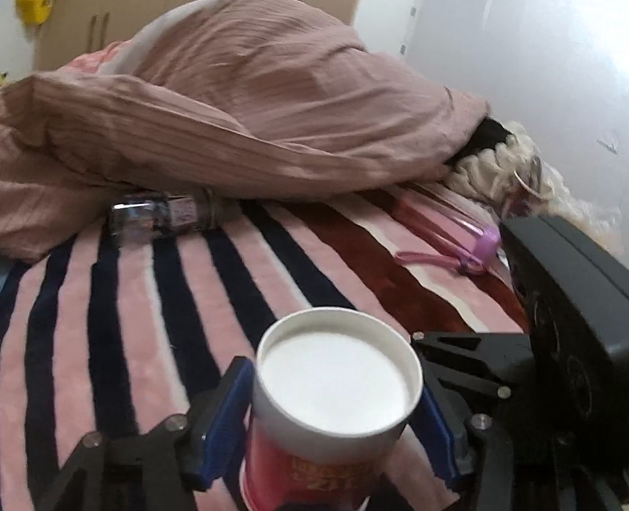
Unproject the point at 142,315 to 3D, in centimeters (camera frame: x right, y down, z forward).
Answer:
(-15.4, 5.0, 24.1)

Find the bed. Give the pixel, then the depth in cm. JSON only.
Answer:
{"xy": [139, 323], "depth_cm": 23.2}

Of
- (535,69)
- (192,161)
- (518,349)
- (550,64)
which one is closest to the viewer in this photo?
(518,349)

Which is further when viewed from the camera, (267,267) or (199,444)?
(267,267)

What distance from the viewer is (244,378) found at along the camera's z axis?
4.01 inches

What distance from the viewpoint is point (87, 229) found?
334 mm

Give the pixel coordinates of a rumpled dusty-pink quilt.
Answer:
[240, 111]

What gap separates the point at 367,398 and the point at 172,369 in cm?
17.7

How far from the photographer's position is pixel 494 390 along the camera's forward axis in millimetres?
114

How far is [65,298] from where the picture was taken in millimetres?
230

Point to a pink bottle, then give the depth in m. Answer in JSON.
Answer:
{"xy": [457, 237], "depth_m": 0.455}

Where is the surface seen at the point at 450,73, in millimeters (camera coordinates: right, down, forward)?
(1194, -1689, 2256)

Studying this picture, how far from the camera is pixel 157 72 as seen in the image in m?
0.390

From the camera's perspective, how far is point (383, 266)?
0.365 m

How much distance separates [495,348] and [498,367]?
0.015 metres

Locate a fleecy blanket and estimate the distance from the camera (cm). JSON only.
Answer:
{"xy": [79, 343], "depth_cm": 19.5}

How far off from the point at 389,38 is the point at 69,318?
3.367 m

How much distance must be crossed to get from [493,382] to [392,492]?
0.359 ft

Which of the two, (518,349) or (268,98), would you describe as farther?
(268,98)

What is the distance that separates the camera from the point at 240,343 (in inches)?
9.60

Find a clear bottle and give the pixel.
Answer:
(165,214)

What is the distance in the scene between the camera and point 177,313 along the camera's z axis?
0.833 feet
